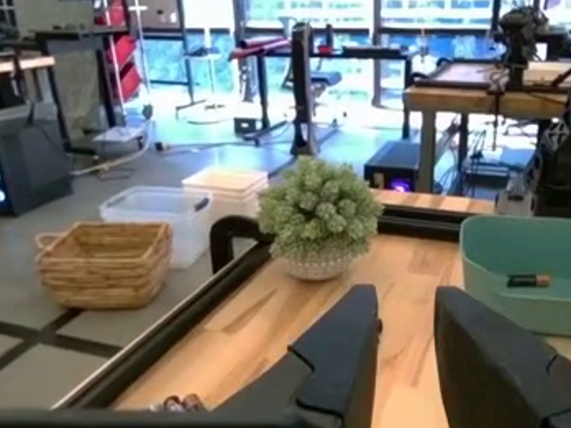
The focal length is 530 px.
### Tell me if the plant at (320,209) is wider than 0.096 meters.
Yes.

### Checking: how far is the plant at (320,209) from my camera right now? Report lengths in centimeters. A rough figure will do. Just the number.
60

